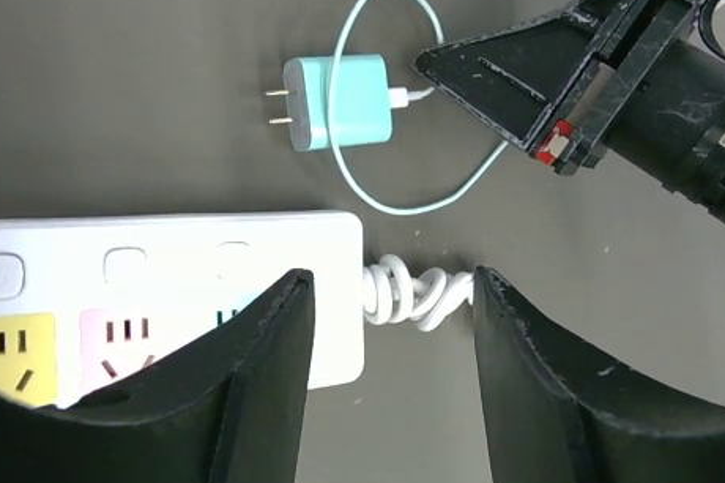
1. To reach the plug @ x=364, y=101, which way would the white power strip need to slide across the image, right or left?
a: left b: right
b
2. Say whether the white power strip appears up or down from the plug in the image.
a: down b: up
a
